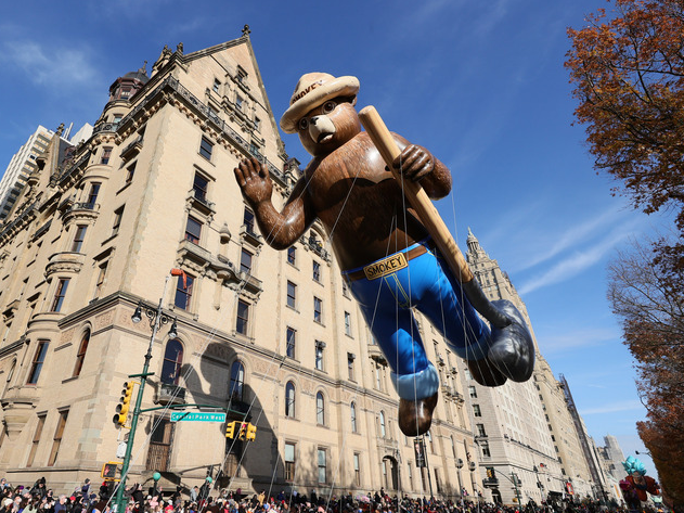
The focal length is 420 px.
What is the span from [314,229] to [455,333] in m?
22.0

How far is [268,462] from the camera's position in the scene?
1882 centimetres

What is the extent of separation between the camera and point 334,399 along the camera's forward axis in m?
24.8

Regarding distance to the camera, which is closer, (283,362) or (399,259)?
(399,259)

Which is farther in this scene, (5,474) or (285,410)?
(285,410)

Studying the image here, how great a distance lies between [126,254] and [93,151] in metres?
12.3

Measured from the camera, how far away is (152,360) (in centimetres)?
1569

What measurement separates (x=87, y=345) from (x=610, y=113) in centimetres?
1870

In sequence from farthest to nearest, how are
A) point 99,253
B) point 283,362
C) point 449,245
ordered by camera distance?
point 283,362, point 99,253, point 449,245

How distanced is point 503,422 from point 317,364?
129 feet

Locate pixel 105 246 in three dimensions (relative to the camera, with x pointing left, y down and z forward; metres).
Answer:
(11.33, -0.49, 18.71)

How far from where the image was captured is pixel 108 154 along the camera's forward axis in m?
24.3

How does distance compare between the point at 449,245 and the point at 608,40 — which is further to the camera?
the point at 608,40

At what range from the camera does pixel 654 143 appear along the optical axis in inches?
411

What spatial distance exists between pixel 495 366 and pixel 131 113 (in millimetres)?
25122

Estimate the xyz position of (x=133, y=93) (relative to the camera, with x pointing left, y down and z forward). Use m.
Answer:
(14.92, -11.72, 28.40)

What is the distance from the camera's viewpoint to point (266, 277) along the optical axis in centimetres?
2400

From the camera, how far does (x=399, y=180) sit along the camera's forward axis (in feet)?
16.2

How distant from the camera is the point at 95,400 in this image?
1380cm

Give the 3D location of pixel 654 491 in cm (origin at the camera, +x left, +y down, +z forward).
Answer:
(-2550, 1962, 3985)

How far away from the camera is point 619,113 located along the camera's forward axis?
34.7ft

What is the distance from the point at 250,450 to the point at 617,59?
712 inches

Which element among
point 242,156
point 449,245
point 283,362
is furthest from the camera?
point 242,156
